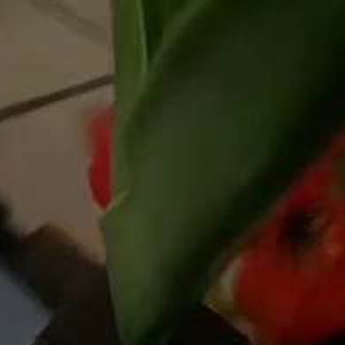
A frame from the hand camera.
I'd like the distance from the camera to pixel 29,241. (in centimeters)

Estimated at 54.8 centimeters.

what is distance of pixel 129,170 to the camera
(in centimeters)

It's 7.9 centimeters away.

Can you tell how far pixel 147,124 is from the camera? (in centimeters)

That's 7.5 centimeters.

